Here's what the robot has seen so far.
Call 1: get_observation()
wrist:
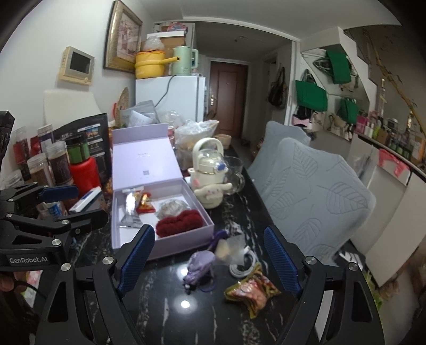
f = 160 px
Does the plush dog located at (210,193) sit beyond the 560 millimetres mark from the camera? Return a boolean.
False

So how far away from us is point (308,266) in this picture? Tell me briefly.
65 millimetres from the camera.

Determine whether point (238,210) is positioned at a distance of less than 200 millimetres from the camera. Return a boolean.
False

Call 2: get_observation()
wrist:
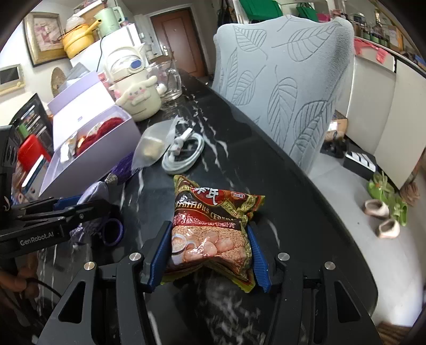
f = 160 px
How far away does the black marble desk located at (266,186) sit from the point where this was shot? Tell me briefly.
Around 160 millimetres.

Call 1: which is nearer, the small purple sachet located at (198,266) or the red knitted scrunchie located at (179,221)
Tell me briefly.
It's the small purple sachet.

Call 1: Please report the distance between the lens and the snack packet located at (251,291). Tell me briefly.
It's about 224 millimetres away.

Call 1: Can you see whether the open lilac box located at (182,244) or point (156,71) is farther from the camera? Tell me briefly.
Point (156,71) lies farther out.

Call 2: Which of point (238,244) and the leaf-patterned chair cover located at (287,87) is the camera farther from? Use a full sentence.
The leaf-patterned chair cover located at (287,87) is the farther one.

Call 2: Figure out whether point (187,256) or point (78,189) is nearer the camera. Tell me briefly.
Point (187,256) is closer to the camera.

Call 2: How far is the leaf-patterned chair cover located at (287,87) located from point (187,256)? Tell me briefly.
Close to 317 millimetres.

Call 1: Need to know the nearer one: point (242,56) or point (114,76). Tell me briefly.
Point (114,76) is nearer the lens.

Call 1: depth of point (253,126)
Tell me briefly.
The depth is 3425 millimetres.

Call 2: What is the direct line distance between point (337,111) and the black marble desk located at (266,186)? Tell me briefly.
Around 1590 millimetres.

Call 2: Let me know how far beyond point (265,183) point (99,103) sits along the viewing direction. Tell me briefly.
Point (99,103) is 195 millimetres farther back.

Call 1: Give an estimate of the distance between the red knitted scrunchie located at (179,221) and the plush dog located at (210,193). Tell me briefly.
About 116 millimetres apart.

